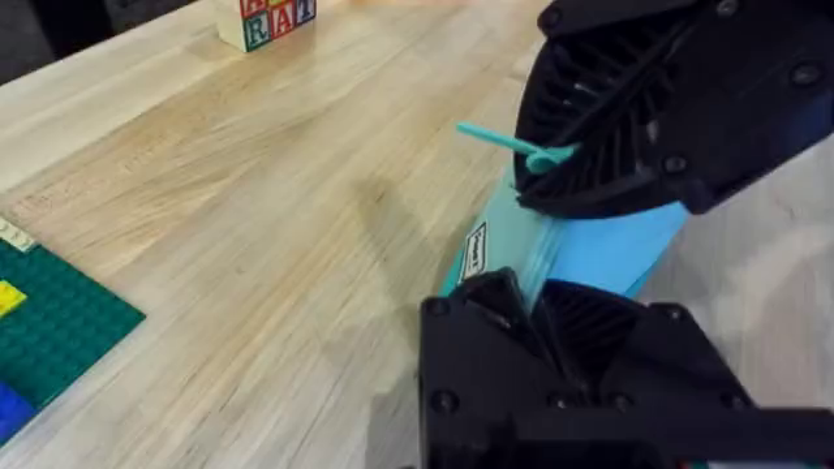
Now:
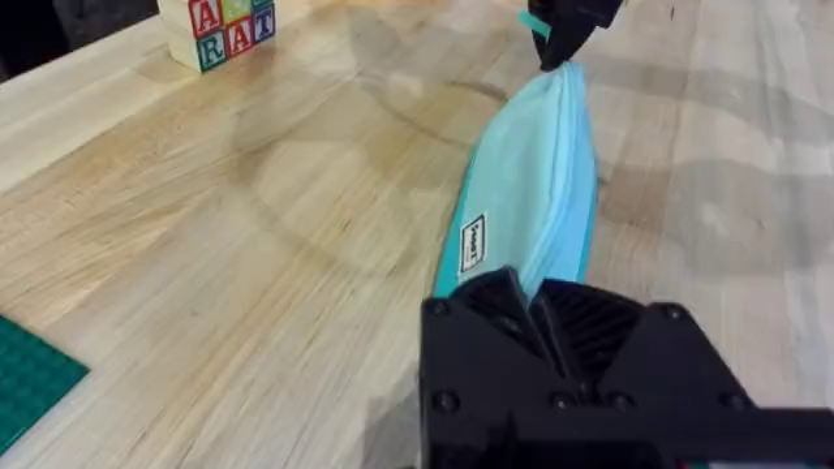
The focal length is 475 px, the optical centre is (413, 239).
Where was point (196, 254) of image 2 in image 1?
[241, 218]
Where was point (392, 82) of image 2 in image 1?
[426, 65]
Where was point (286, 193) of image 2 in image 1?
[324, 166]
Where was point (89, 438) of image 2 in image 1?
[146, 375]
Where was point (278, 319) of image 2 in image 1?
[315, 280]
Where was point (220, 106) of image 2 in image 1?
[264, 83]
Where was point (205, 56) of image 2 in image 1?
[250, 36]
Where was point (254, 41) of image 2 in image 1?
[296, 23]
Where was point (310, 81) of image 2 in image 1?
[348, 62]
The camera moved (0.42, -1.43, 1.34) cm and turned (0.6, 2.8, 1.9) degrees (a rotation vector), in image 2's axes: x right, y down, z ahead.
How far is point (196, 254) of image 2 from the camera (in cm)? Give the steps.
In image 1: (241, 218)
Lens distortion: small
Corrected for the turn = (241, 218) rotated by (-0.6, -2.8, -1.9) degrees = (214, 229)
Shift in y = 229 − 254 = -25 px
Pixels from centre = 229 − 239 = -10 px
Depth = (focal length × move down − pixels from centre × move ahead) ÷ shift = (475 × (-1.43) − (-10) × 1.34) ÷ (-25) = (-679.25 − (-13.4)) ÷ (-25) = -665.85 ÷ (-25) = 26.6 cm
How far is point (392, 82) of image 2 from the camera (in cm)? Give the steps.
In image 1: (426, 65)
Lens distortion: small
Corrected for the turn = (426, 65) rotated by (-0.6, -2.8, -1.9) degrees = (397, 71)
Shift in y = 71 − 82 = -11 px
Pixels from centre = 71 − 239 = -168 px
Depth = (focal length × move down − pixels from centre × move ahead) ÷ shift = (475 × (-1.43) − (-168) × 1.34) ÷ (-11) = (-679.25 − (-225.12)) ÷ (-11) = -454.13 ÷ (-11) = 41.3 cm
